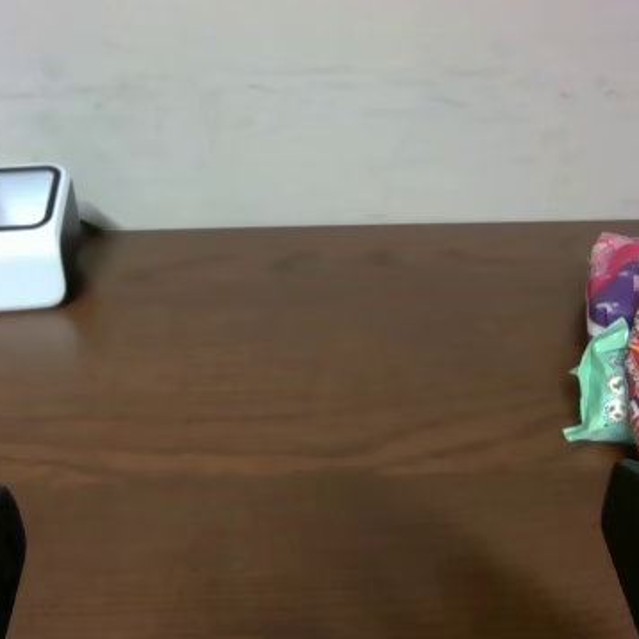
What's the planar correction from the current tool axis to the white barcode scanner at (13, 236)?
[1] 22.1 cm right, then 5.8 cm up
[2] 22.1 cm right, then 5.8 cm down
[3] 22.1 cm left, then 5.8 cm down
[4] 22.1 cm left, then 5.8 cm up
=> [3] 22.1 cm left, then 5.8 cm down
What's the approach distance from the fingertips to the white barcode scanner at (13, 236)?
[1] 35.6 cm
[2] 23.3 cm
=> [1] 35.6 cm
